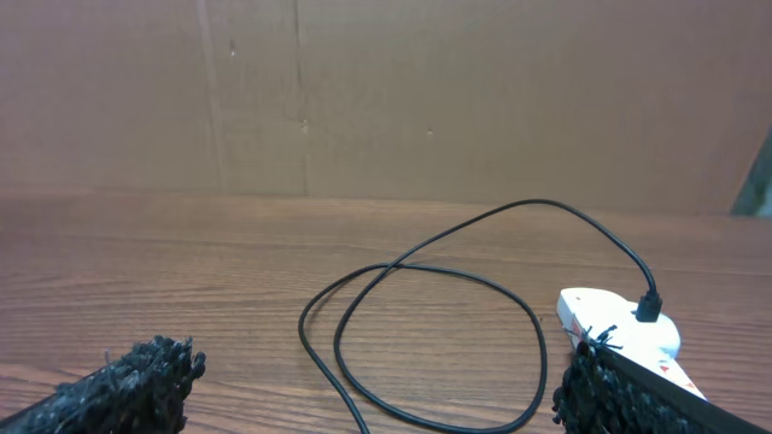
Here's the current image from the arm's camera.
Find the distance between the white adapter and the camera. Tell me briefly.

Around 35.3 centimetres.

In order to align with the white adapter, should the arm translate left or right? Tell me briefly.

Hmm, right.

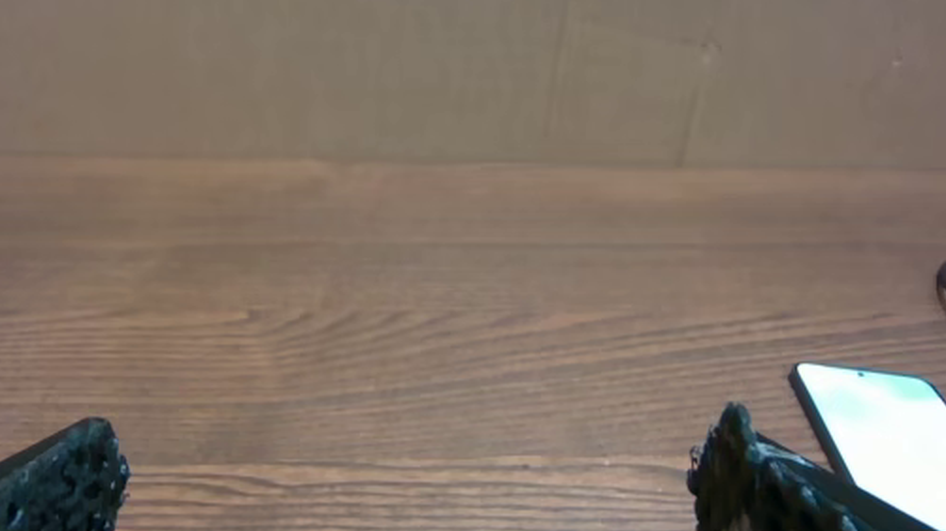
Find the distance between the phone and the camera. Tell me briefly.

Around 31.0 centimetres.

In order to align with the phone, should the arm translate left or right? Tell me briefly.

Hmm, right.

